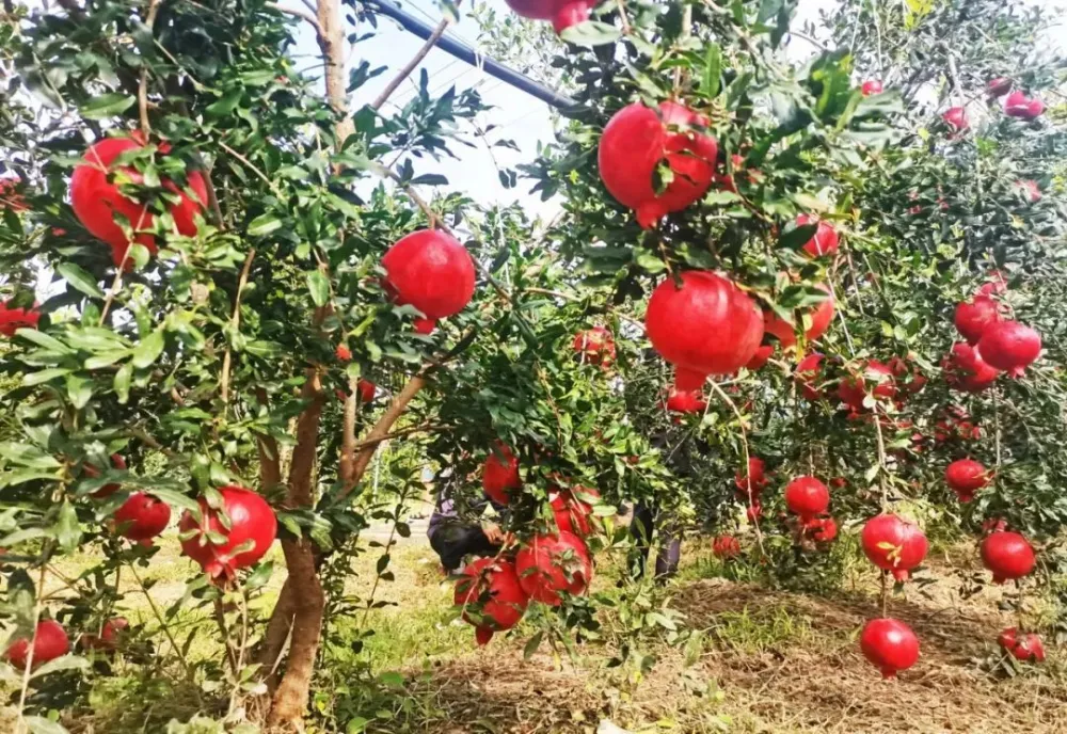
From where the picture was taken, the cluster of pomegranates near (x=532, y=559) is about 1.20 metres away.
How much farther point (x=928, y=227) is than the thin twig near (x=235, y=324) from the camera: 0.69 metres.
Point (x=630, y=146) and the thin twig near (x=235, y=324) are 0.37 metres apart.
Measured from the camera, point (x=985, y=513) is 1.69 metres away.
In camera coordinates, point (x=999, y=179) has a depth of 1.52 metres.
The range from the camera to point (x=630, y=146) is 0.79 metres.
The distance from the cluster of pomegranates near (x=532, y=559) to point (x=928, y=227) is 0.84 metres.
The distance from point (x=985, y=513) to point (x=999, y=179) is 0.56 metres.
